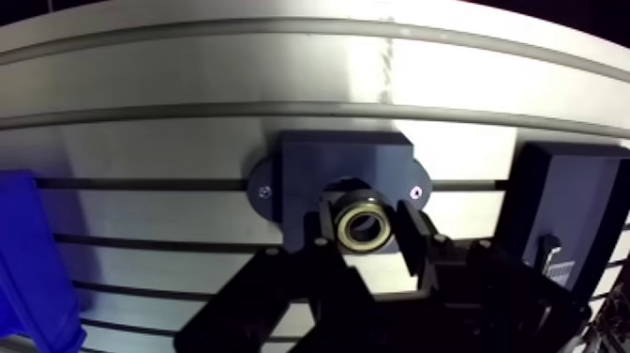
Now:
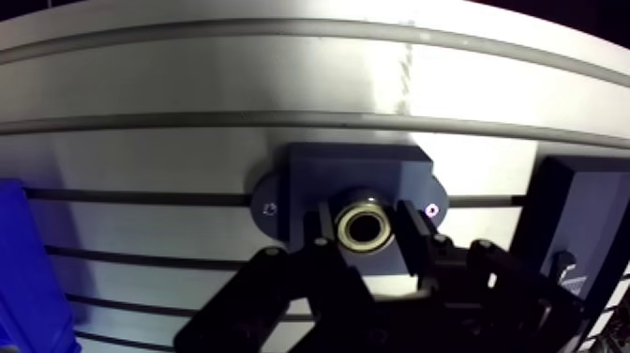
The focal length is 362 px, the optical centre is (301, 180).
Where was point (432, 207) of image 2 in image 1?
[416, 190]
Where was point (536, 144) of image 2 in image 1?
[516, 130]
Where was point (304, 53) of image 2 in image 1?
[292, 49]
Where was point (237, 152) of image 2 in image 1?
[234, 140]
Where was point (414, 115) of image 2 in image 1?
[397, 103]
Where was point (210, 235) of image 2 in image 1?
[210, 218]
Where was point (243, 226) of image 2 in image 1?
[240, 210]
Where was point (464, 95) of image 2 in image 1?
[443, 84]
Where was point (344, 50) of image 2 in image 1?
[330, 45]
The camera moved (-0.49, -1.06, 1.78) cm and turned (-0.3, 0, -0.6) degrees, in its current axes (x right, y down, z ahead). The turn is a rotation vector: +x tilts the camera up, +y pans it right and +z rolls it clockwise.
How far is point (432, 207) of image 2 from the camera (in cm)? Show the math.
In image 1: (416, 190)
Lens distortion: too large to triangulate
Estimated depth ≈ 20.9 cm
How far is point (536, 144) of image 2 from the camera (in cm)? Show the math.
In image 1: (516, 130)
Lens distortion: too large to triangulate
Estimated depth ≈ 20.1 cm
